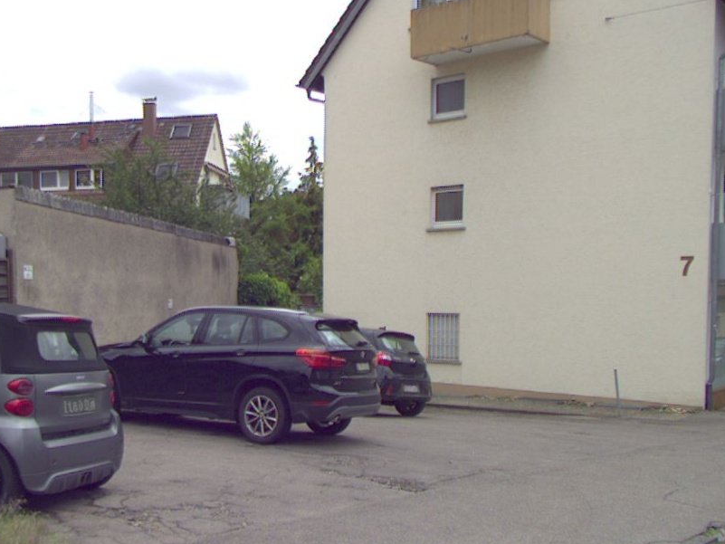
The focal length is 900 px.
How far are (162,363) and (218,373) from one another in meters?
0.89

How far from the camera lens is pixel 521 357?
22783 mm

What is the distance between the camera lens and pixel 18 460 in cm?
593

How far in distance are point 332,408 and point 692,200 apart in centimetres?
1285

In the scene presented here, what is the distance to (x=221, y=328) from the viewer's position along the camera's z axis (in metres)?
11.3

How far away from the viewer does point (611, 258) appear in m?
21.7

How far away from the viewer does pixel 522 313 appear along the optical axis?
22784 millimetres

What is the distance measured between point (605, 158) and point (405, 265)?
5623mm

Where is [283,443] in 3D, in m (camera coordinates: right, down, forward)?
(-0.91, 1.91, 10.37)

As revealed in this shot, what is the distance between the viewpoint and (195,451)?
944 centimetres

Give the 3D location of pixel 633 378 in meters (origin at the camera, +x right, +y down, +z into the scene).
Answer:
(5.88, 2.32, 21.29)

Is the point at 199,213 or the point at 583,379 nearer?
the point at 583,379

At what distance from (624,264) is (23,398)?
1727 centimetres

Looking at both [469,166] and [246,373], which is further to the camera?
[469,166]

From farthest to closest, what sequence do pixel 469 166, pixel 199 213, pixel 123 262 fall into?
pixel 199 213 → pixel 469 166 → pixel 123 262

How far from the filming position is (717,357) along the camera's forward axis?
67.4ft

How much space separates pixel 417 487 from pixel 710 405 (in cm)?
1383

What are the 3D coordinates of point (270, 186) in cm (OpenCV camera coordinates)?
(-652, -583, 6349)

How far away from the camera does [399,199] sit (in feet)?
81.3

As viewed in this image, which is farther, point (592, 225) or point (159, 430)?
point (592, 225)

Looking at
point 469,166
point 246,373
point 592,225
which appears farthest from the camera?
point 469,166

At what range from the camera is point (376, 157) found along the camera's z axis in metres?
25.2

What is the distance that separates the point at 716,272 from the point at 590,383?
3.47 m
